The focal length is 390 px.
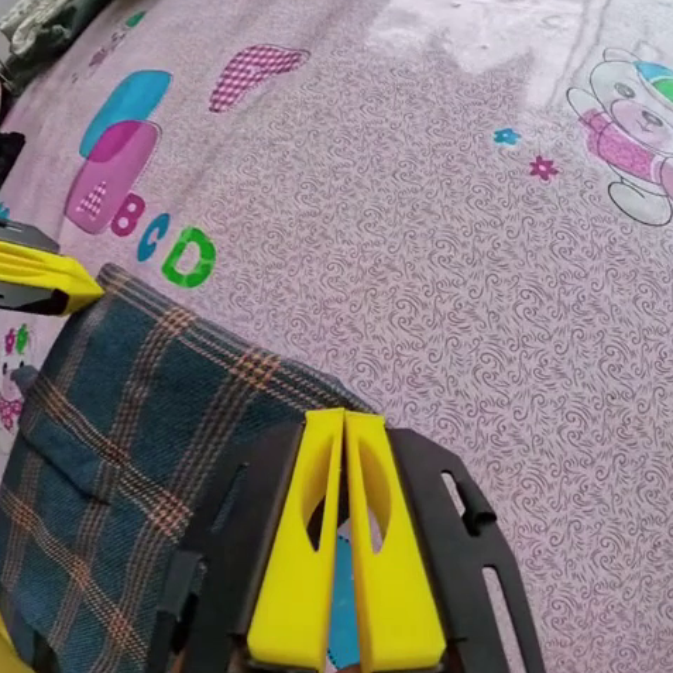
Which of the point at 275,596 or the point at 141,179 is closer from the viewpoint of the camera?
the point at 275,596

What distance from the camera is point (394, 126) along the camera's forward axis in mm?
244

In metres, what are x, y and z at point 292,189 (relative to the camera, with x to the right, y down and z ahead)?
(-0.029, -0.098, 0.258)

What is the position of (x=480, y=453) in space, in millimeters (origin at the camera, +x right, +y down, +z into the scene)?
(71, 56, 181)

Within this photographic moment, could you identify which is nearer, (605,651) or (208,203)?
(605,651)

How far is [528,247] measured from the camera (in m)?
0.20

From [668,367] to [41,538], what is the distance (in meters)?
0.42

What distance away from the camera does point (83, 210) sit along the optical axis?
0.37 metres

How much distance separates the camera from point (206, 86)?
336 mm

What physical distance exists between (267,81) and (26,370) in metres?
0.34

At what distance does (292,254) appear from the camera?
9.72 inches

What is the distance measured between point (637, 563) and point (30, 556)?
0.41m

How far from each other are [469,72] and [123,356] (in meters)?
0.29

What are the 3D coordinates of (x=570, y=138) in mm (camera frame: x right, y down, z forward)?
(137, -124, 201)

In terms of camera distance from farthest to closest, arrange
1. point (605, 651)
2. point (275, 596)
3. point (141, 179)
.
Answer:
point (141, 179)
point (605, 651)
point (275, 596)

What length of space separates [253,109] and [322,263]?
0.17 meters

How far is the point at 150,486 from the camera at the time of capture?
0.20 metres

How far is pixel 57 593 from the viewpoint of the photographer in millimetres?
210

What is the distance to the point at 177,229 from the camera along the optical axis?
28.7 centimetres

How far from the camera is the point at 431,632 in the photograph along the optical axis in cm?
5.3

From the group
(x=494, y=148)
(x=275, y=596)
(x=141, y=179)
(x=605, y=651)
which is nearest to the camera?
(x=275, y=596)

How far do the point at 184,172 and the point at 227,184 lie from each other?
63 mm

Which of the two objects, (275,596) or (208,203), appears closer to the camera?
(275,596)
